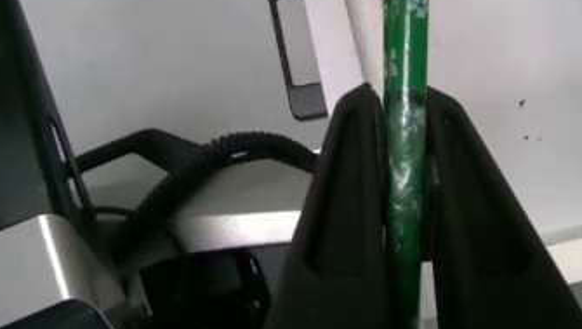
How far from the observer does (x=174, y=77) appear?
31.68 inches

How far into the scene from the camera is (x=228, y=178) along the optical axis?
22.01 inches

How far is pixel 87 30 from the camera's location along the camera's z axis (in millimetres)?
842

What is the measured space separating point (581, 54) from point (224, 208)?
32.9 centimetres

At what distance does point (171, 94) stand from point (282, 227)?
1.163ft

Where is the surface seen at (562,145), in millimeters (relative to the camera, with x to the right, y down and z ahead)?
(184, -12, 367)

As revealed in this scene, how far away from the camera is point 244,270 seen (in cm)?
56.1

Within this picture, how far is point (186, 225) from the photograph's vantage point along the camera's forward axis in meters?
0.529

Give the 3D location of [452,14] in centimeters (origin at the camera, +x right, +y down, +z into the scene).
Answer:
(11.7, -10.8, 39.2)

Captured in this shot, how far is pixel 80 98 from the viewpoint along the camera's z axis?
2.711 feet

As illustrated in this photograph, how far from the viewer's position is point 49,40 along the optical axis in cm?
85.1

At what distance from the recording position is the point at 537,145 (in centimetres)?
37.0

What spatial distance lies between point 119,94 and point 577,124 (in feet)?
2.061

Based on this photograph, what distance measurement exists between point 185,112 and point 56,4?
26.5 cm

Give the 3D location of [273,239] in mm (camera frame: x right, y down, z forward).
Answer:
(-14, 67, 526)

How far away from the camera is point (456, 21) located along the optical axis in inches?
15.40

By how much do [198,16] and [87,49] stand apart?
0.547 feet

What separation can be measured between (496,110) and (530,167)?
4.6 centimetres
